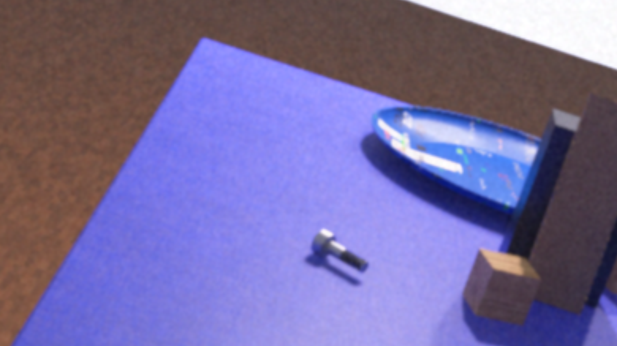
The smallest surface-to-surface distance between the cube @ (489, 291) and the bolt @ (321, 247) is 6.7 centimeters.
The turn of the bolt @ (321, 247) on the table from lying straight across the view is 38 degrees.
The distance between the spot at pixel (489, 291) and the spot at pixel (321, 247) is 10.3 centimeters.
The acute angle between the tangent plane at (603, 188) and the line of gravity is 10 degrees.
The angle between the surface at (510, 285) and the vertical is 0 degrees.
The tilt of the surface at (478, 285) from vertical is 1 degree.
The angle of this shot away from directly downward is 74 degrees.
